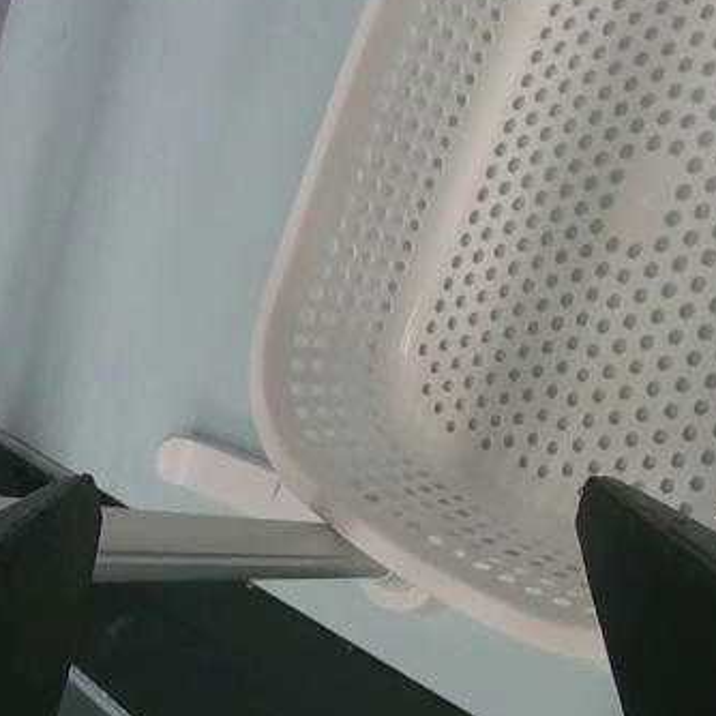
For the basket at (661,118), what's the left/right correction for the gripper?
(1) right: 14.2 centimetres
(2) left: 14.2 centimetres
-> (1)
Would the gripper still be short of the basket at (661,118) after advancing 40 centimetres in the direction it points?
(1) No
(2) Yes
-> (1)
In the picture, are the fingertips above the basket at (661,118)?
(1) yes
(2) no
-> (2)
